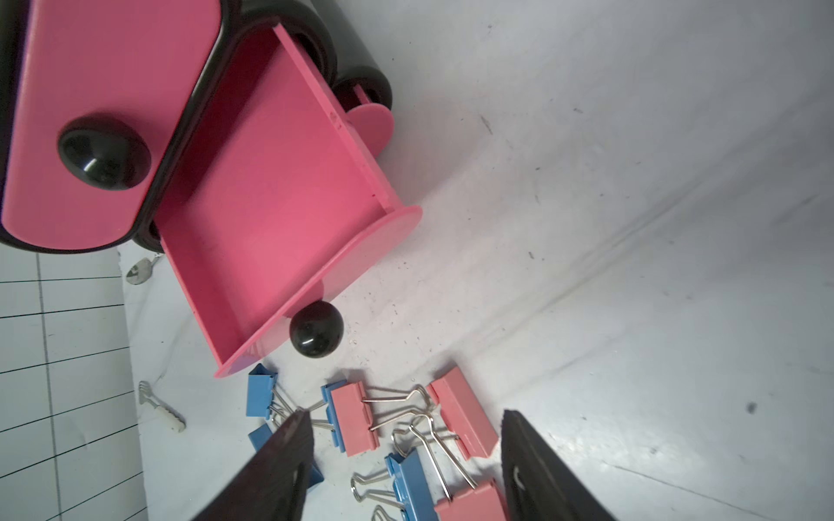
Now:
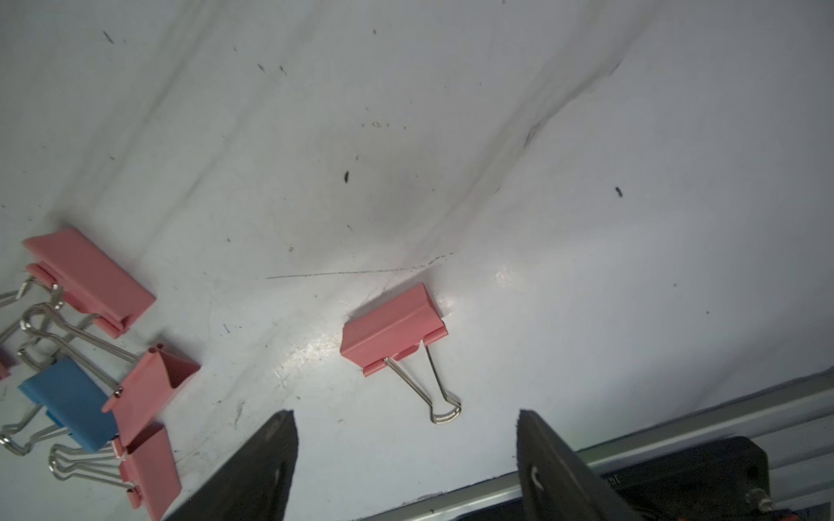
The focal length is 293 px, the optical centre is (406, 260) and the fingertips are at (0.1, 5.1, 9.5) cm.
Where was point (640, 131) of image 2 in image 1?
out of view
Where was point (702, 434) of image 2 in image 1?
out of view
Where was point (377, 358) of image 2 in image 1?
out of view
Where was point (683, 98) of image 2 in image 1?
out of view
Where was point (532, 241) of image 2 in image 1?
out of view
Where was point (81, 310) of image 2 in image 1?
[448, 427]
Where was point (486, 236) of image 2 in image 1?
out of view
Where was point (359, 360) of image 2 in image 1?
out of view
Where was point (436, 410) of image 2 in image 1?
out of view
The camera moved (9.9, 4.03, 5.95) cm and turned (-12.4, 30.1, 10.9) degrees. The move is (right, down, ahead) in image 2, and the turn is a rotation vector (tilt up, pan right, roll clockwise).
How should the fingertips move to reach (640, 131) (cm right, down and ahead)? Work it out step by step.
Match in image 1: out of view, so can't triangulate
Estimated depth ≈ 13.2 cm
Right of the camera ≈ 10.6 cm
Down from the camera ≈ -5.5 cm
Offset = (right, down, depth) - fingertips = (10.6, -5.5, 13.2) - (0.1, 5.1, 9.5) = (10.5, -10.6, 3.7) cm
Between the fingers? no
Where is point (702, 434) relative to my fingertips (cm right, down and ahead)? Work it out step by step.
Match in image 1: out of view, so can't triangulate
Estimated depth ≈ 17.0 cm
Right of the camera ≈ 17.3 cm
Down from the camera ≈ 9.5 cm
Offset = (right, down, depth) - fingertips = (17.3, 9.5, 17.0) - (0.1, 5.1, 9.5) = (17.2, 4.4, 7.5) cm
Between the fingers? no
